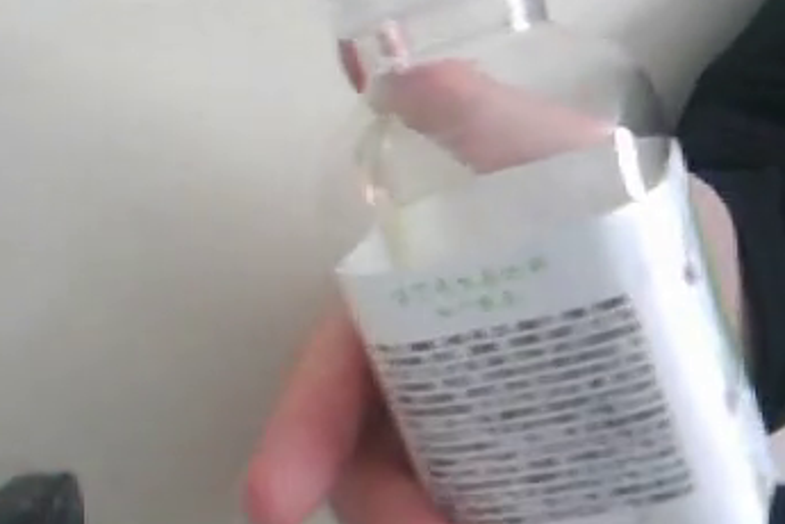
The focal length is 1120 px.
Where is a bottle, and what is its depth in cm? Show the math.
Position in the image: (529, 288)
Edge pixels: (398, 421), (724, 322)
Size in pixels = √((724 − 398)² + (421 − 322)²) = 341 px
True size ≈ 5.5 cm
Depth = focal length × true size ÷ size in pixels = 1120 × 5.5 ÷ 341 = 18.1 cm
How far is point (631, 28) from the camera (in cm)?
38.3
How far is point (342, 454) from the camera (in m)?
0.20
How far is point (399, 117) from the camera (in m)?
0.18
